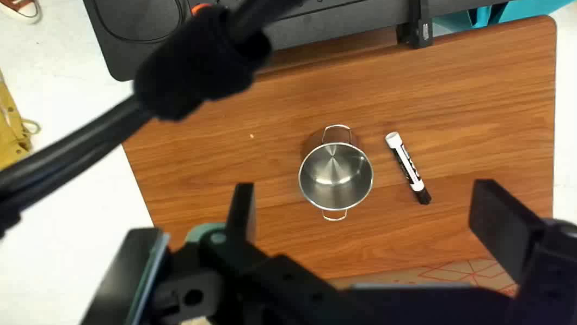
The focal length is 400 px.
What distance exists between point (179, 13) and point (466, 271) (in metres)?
0.561

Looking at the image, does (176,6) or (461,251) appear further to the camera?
(461,251)

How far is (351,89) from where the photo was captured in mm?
546

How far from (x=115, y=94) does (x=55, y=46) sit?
235mm

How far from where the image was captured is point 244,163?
0.603 meters

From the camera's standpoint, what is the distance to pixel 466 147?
564 mm

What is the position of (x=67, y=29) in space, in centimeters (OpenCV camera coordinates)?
(-71.9, -43.4, 130.1)

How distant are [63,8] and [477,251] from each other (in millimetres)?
1355

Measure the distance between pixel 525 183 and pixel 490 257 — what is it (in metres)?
0.131

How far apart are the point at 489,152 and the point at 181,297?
21.82 inches

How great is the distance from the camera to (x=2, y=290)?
1.749 m

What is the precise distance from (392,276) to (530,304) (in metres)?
0.604

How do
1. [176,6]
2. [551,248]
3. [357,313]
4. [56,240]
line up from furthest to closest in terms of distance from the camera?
[56,240] → [176,6] → [551,248] → [357,313]

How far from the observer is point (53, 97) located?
1.398m

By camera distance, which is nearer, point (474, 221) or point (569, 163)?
point (474, 221)

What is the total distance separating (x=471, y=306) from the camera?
89 millimetres

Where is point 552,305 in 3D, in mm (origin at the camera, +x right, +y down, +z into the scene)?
(52, 28, 79)

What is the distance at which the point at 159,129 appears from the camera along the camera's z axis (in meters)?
0.590

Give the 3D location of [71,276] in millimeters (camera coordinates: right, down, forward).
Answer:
(-905, 475, 1703)

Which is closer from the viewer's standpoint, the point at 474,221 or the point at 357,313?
the point at 357,313

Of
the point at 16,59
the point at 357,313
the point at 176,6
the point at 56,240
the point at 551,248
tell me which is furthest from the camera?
the point at 56,240

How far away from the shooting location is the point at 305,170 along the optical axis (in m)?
0.564

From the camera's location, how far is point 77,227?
5.269ft
